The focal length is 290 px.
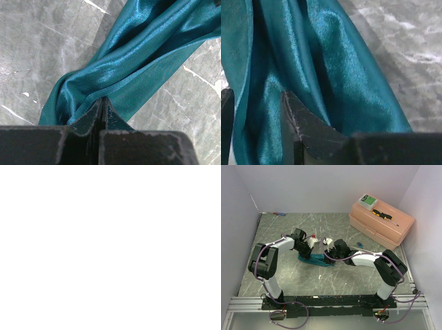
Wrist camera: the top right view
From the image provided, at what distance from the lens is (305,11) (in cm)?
17.3

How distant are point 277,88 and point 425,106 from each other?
88 millimetres

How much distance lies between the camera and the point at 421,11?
189mm

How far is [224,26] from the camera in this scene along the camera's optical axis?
0.181 metres

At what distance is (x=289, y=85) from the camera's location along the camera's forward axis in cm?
17.2

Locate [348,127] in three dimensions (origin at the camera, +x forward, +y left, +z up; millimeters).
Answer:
(171, -8, -25)

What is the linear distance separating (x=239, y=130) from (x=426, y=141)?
0.478 feet

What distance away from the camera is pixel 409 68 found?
0.189m

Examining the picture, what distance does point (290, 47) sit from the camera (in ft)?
0.546

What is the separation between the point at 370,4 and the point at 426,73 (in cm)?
5.3

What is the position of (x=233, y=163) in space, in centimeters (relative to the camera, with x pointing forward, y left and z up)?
(19.4, 6.6, -5.5)

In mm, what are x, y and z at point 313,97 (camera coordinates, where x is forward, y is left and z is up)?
(164, 11, -8)

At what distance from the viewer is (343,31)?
0.169 metres

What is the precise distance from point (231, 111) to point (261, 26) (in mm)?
65

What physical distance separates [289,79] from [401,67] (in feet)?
0.226

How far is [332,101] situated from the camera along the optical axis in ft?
0.565

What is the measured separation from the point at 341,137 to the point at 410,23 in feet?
0.397

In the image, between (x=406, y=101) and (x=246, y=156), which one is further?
(x=406, y=101)

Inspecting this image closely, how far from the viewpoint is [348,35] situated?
16.9 centimetres

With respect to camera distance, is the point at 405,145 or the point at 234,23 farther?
the point at 234,23

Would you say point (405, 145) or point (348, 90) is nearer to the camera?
point (405, 145)

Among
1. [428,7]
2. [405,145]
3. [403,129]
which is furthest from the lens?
[428,7]

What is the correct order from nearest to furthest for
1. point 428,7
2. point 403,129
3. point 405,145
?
point 405,145 → point 403,129 → point 428,7
